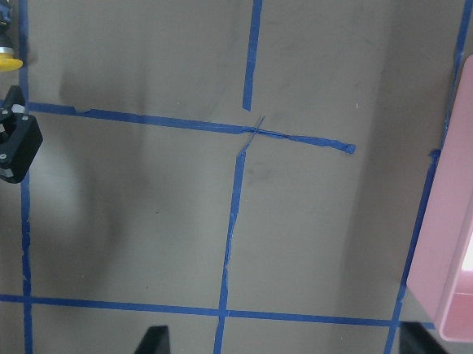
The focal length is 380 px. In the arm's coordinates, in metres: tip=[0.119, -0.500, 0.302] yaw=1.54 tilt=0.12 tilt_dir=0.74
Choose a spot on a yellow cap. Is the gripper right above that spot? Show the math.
Yellow cap: at (3, 61)
Going straight down, the gripper lands at: (245, 198)
Gap right in the picture ≈ -0.237 m
Gap up in the picture ≈ 0.154 m
Picture right, in the arm's axes = (cos(yaw), sin(yaw)) = (cos(1.54), sin(1.54)) = (0.031, 1.000)
Picture up, in the arm's axes = (-sin(yaw), cos(yaw)) = (-1.000, 0.031)
Move = gap right * picture right + gap up * picture up = -0.237 * (0.031, 1.000) + 0.154 * (-1.000, 0.031) = (-0.161, -0.232) m
Target = tip + move = (0.119, -0.500) + (-0.161, -0.232) = (-0.042, -0.732) m
Length of the move = sqrt((-0.161)^2 + (-0.232)^2) = 0.282 m
Lined up (within 0.02 m)? 0.282 >= 0.02, so no
